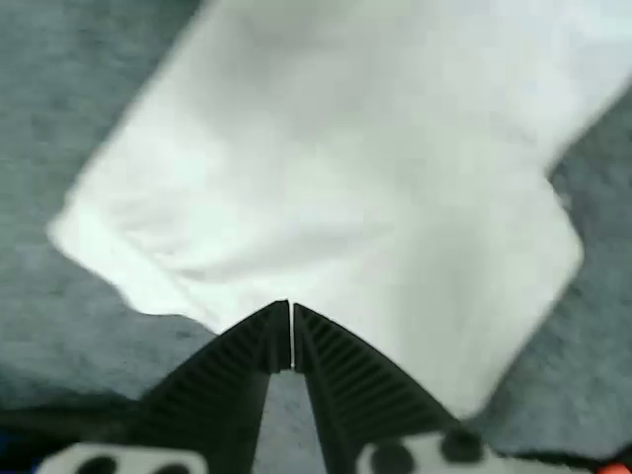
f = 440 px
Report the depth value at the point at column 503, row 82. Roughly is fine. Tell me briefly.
Maybe 182 millimeters.
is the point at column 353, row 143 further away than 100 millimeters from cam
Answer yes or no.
yes
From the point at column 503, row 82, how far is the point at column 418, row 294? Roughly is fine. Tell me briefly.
About 100 millimeters apart.
